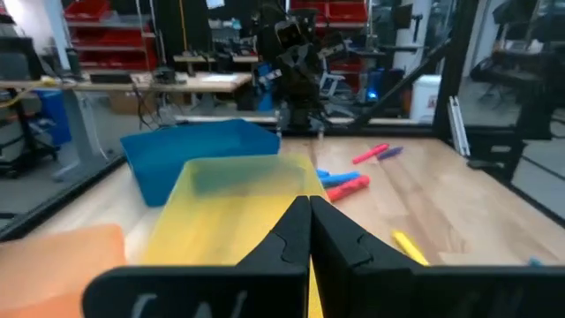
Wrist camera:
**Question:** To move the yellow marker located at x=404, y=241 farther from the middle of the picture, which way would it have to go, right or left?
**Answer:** Right.

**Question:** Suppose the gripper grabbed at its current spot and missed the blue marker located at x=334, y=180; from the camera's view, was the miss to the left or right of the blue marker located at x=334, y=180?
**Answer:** Left.

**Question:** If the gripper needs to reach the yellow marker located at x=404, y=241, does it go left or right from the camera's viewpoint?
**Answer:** Right.

